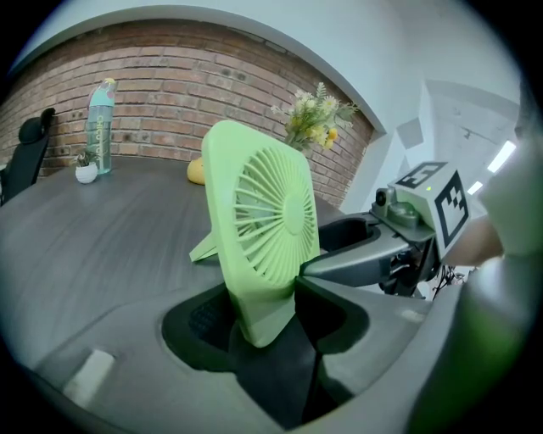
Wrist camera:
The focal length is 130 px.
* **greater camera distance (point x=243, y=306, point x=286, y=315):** point x=286, y=315
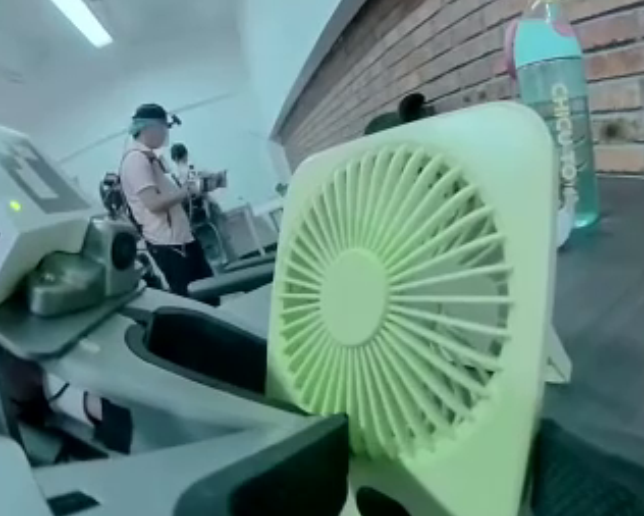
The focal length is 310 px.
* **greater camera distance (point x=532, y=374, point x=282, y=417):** point x=282, y=417
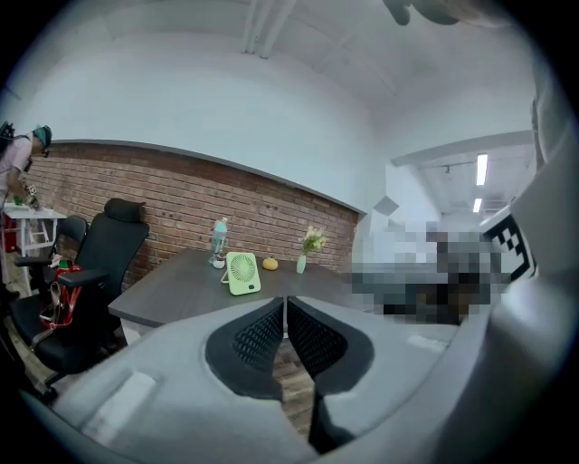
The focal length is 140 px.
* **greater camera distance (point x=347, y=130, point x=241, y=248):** point x=347, y=130
